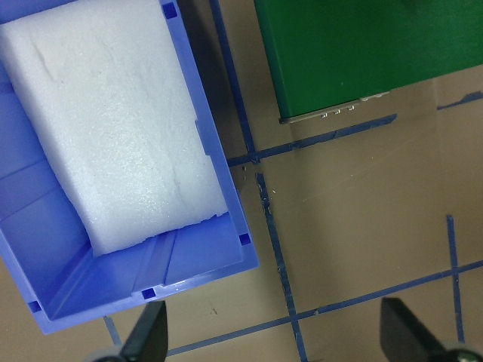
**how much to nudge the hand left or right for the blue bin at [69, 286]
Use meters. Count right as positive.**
-0.184

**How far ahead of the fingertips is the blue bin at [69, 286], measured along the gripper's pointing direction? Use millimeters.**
178

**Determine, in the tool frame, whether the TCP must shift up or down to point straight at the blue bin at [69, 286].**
down

